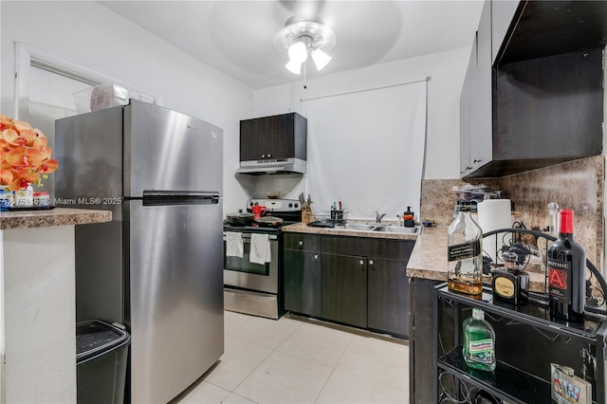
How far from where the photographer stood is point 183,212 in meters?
1.61

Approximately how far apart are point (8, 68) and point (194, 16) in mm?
1241

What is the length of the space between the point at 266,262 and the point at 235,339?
0.73 m

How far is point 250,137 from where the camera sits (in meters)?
3.34

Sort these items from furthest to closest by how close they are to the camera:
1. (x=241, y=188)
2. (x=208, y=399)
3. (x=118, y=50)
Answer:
(x=241, y=188) → (x=118, y=50) → (x=208, y=399)

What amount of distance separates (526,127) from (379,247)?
4.64 feet

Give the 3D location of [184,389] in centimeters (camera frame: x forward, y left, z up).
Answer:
(162, 73, -115)

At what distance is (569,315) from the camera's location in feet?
2.34

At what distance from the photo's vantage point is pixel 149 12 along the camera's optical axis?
6.78 feet

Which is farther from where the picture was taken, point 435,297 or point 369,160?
point 369,160

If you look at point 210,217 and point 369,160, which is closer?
point 210,217

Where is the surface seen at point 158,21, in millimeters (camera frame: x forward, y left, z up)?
(2170, 1192, 1489)

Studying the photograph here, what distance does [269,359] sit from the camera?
200 centimetres

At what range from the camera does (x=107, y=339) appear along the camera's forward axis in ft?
4.11

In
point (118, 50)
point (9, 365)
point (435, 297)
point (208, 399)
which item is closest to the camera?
point (9, 365)

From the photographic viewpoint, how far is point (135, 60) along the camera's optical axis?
2.21 meters

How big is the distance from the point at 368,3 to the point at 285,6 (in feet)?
2.00

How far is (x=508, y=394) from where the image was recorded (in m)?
0.81

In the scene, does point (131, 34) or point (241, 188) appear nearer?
point (131, 34)

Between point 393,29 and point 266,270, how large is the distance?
2501 mm

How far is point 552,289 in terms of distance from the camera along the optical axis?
75 centimetres

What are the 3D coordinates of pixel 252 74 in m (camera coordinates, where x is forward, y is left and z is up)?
(3.15, 0.61, 1.53)

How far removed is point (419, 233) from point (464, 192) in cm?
57
